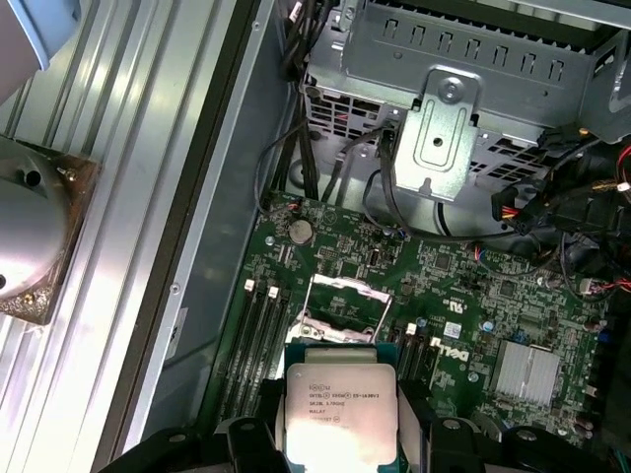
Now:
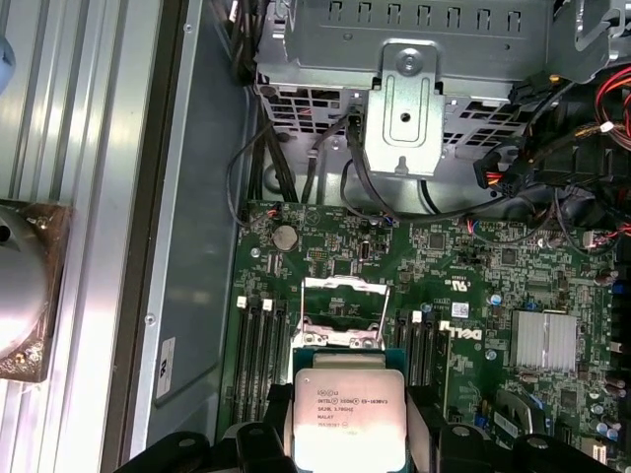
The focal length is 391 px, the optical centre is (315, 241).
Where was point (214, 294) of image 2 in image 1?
[226, 273]
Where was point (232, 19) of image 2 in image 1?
[292, 18]
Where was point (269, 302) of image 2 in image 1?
[275, 289]
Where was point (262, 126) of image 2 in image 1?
[298, 122]
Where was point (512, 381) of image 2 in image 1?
[488, 405]
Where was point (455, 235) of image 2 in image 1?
[460, 258]
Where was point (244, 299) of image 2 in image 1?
[251, 282]
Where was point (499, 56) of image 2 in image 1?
[536, 101]
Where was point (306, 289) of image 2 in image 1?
[313, 284]
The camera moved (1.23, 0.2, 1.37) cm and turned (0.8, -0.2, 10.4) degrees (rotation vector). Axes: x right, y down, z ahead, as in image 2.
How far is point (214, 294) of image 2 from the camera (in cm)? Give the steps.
Same point in image 1: (226, 273)
Lens distortion: small
Without the rotation = (226, 273) rotated by (-0.8, 0.2, -10.4) degrees = (235, 294)
Parallax in x = 235 - 214 = 21 px
Pixels from centre = 235 - 315 = -80 px
Depth = (focal length · move right - pixels from centre · move ahead) / parallax = (391 · 1.23 - (-80) · 1.37) / 21 = (480.93 - (-109.6)) / 21 = 590.53 / 21 = 28.1 cm
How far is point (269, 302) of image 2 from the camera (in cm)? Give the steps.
Same point in image 1: (275, 289)
Lens distortion: small
Without the rotation = (275, 289) rotated by (-0.8, 0.2, -10.4) degrees = (286, 301)
Parallax in x = 286 - 269 = 17 px
Pixels from centre = 286 - 315 = -29 px
Depth = (focal length · move right - pixels from centre · move ahead) / parallax = (391 · 1.23 - (-29) · 1.37) / 17 = (480.93 - (-39.73)) / 17 = 520.66 / 17 = 30.6 cm
